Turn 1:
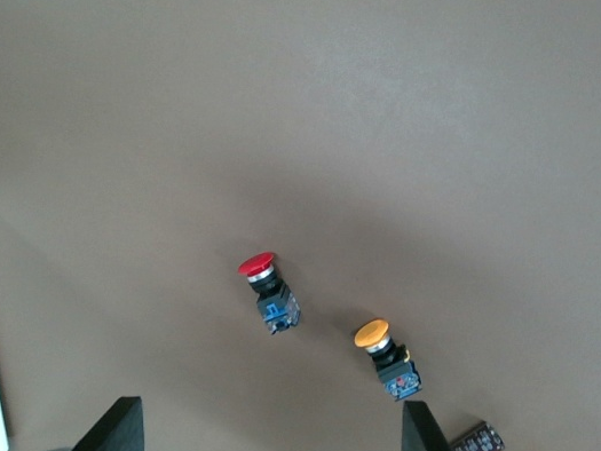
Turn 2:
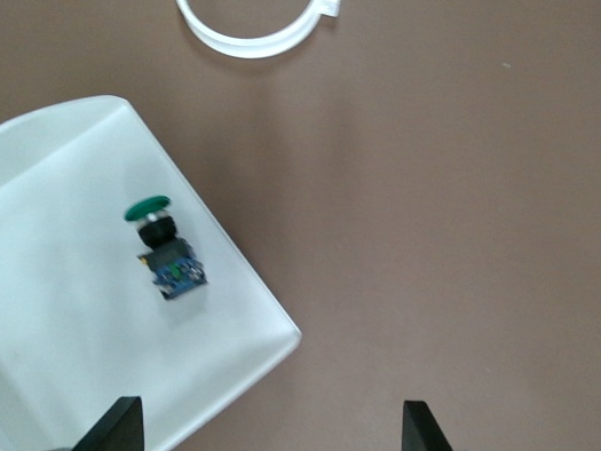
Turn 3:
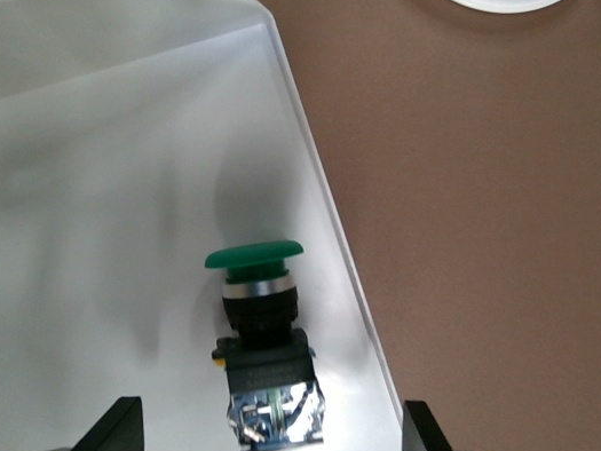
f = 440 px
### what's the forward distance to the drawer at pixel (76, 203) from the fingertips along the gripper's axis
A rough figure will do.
39 mm

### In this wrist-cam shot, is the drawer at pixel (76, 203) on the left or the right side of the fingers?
Left

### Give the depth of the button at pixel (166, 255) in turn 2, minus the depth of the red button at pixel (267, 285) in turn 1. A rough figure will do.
-102 mm

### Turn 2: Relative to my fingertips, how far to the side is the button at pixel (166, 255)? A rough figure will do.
95 mm left

